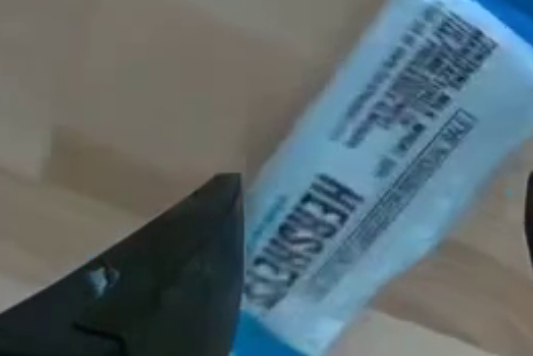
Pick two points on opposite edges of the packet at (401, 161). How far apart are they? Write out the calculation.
True size ≈ 3.1 cm
Endpoints: (324, 92), (458, 213)
Size in the image = sqrt((458 - 324)^2 + (213 - 92)^2) = 181 px
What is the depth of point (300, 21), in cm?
11.0
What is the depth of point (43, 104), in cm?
12.1
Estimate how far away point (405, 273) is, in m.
0.135
